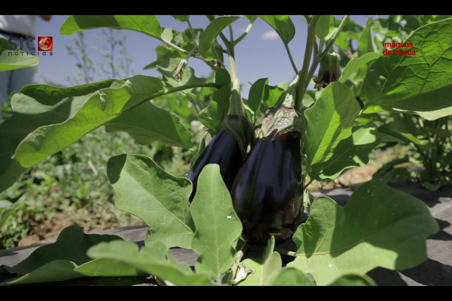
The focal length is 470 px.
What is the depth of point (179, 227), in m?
0.62
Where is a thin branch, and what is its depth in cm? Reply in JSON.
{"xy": [307, 60], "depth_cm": 72.2}
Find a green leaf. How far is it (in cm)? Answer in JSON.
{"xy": [363, 234], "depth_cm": 54.5}
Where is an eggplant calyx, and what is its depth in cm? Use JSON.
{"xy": [281, 122], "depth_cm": 67.4}
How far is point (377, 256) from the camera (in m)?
0.51
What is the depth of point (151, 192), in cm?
62.8
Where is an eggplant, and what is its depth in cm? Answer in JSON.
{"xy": [269, 189], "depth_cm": 64.1}
